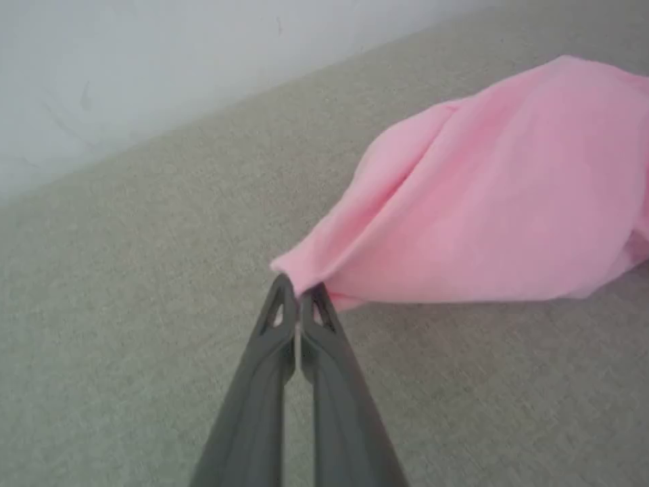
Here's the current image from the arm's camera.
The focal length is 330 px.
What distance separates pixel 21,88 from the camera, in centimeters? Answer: 28.1 centimeters from the camera.
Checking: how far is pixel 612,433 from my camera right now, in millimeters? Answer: 154 millimeters from the camera.
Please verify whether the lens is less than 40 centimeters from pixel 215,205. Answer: yes
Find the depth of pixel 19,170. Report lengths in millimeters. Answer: That's 336 millimeters.
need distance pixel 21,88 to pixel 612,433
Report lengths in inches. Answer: It's about 19.4 inches.
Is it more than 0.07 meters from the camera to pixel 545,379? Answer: yes
